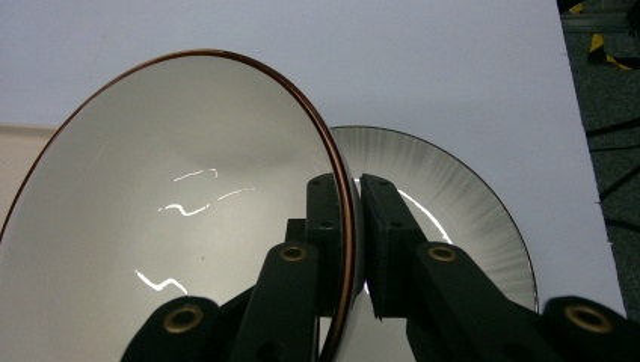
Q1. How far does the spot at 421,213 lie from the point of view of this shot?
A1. 0.195 m.

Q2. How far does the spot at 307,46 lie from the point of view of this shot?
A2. 0.293 m.

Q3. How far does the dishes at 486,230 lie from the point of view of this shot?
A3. 0.173 m.

